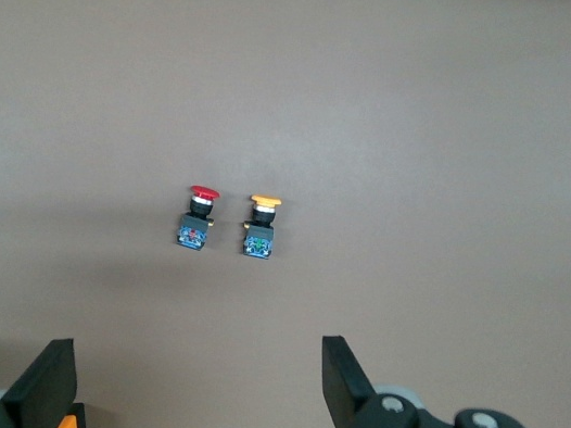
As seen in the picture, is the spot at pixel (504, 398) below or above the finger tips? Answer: Below.
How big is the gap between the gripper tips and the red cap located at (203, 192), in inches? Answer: ~14.5 in.
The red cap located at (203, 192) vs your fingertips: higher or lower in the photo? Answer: Higher.
